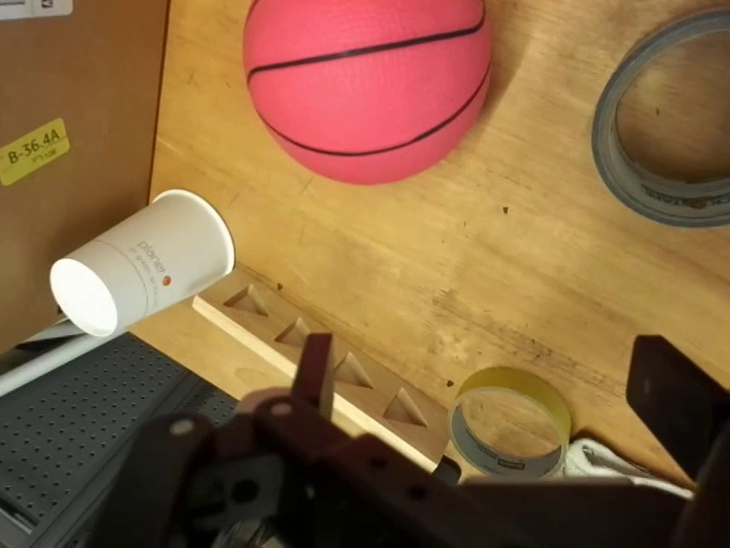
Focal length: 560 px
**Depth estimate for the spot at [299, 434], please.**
Approximately 0.106 m.

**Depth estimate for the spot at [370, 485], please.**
Approximately 0.085 m.

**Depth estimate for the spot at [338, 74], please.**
Approximately 0.233 m.

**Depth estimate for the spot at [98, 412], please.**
Approximately 1.098 m.

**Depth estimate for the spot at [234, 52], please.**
Approximately 0.373 m.

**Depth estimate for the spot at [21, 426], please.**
Approximately 1.034 m.

